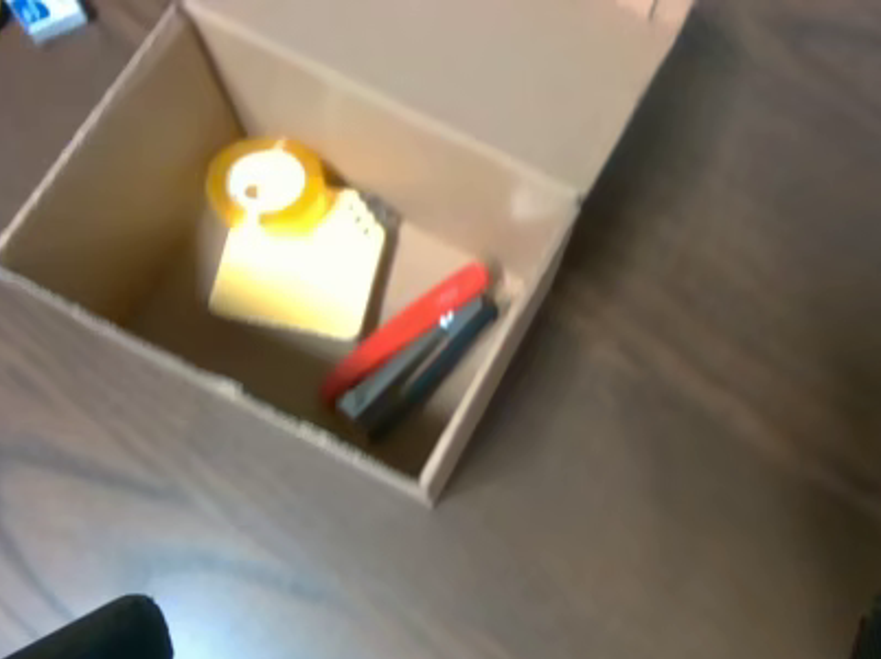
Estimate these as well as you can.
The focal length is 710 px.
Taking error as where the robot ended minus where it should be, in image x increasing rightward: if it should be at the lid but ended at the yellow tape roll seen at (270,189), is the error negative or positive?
negative
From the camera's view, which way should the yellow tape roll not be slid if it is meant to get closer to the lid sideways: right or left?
left
